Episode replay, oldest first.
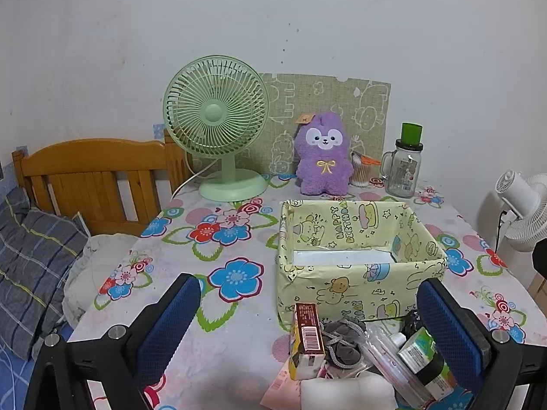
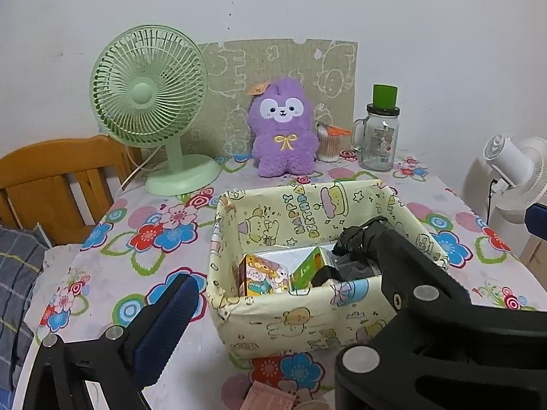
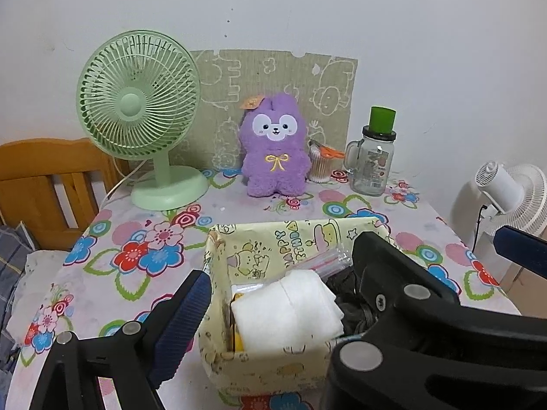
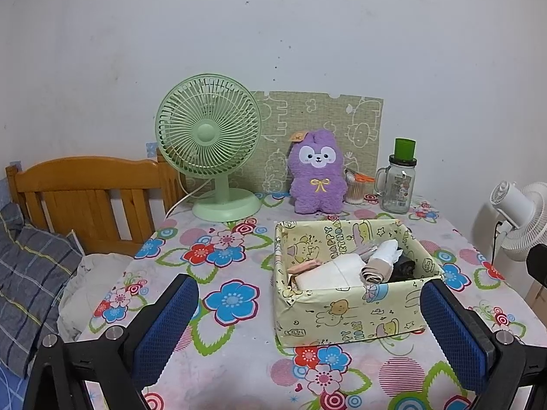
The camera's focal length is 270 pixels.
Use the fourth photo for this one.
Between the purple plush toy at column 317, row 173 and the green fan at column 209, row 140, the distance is 26.6cm.
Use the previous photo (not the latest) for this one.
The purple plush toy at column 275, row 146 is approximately 13.4cm in width.
